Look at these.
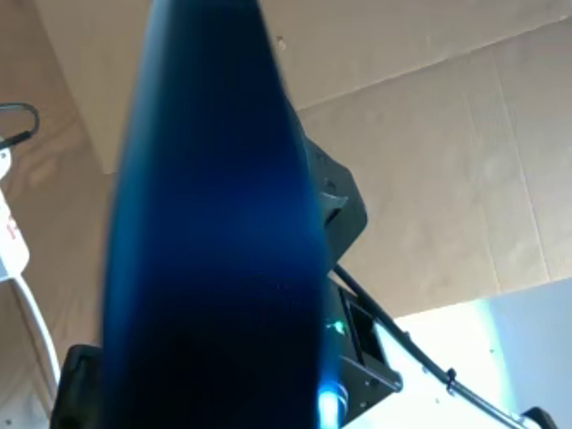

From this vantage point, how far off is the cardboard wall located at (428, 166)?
94.0cm

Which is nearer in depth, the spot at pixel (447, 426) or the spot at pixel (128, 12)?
The spot at pixel (447, 426)

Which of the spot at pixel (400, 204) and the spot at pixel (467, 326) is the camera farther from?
The spot at pixel (467, 326)

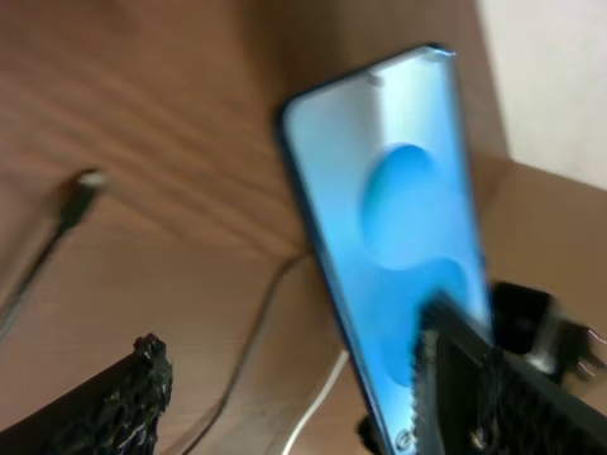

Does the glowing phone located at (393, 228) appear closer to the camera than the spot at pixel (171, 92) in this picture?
Yes

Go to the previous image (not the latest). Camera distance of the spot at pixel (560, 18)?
86.9cm

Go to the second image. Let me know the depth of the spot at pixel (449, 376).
15.9cm

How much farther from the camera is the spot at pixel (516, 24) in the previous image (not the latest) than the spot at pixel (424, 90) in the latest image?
73.1cm

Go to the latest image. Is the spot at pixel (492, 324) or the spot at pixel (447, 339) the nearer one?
The spot at pixel (447, 339)

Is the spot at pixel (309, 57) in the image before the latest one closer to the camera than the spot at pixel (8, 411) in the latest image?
No

